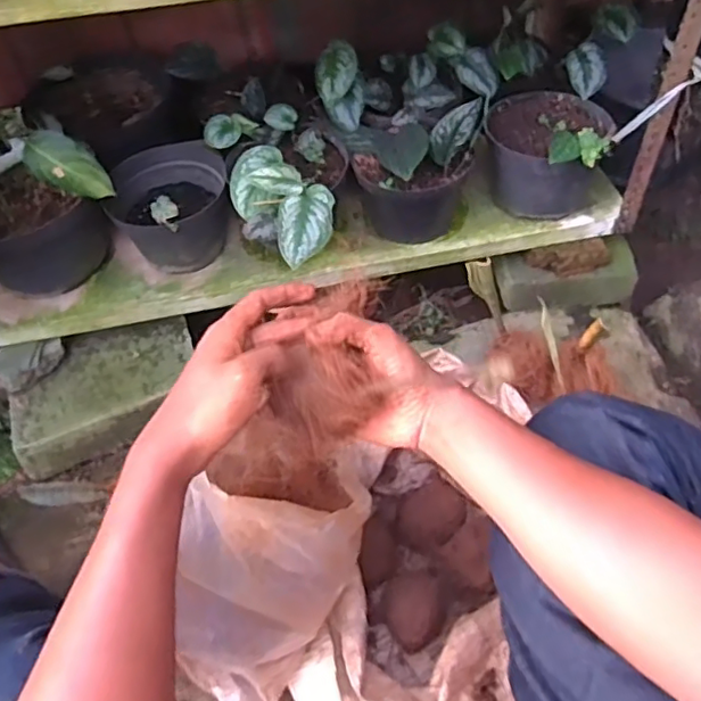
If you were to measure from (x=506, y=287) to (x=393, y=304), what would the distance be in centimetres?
24.2

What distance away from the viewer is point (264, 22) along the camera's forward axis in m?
1.119

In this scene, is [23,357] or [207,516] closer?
[207,516]

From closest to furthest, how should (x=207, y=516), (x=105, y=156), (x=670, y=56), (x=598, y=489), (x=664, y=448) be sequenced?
1. (x=598, y=489)
2. (x=664, y=448)
3. (x=207, y=516)
4. (x=670, y=56)
5. (x=105, y=156)

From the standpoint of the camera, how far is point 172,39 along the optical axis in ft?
3.579

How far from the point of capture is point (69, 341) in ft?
3.301

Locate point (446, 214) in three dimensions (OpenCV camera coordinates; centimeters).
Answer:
(14.2, -20.7, 94.1)

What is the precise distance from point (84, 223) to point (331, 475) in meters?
0.517

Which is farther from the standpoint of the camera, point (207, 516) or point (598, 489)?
point (207, 516)

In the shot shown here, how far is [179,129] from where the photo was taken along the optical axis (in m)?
1.064

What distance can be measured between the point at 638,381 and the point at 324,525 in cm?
57.1

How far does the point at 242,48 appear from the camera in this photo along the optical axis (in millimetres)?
1140

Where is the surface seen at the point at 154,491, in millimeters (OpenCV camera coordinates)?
(-122, 83, 418)

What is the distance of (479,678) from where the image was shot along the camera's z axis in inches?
27.56

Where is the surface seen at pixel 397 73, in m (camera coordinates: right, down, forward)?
(0.073, -0.435, 0.954)

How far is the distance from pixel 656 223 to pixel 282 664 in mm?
988

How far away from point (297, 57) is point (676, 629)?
1.090 meters

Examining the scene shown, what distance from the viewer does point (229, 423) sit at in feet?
1.459

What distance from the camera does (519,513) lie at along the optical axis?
46.7 cm

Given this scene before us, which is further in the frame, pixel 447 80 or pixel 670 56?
pixel 447 80

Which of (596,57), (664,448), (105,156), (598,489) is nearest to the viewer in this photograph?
(598,489)

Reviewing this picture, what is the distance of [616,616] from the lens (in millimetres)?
425

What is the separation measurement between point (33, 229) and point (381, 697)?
72.3 centimetres
